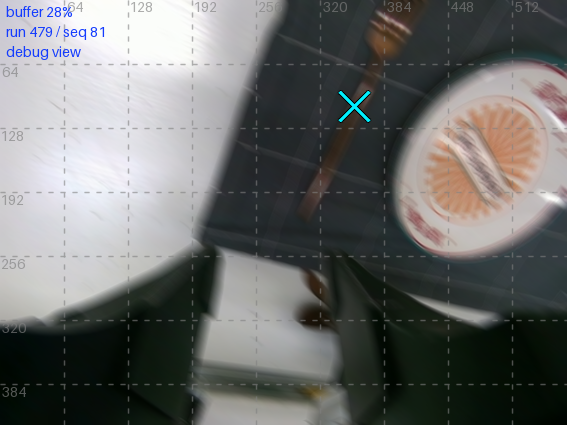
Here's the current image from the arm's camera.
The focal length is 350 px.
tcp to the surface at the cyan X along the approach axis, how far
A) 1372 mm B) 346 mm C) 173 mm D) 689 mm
C
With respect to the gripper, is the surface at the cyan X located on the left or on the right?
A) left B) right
B
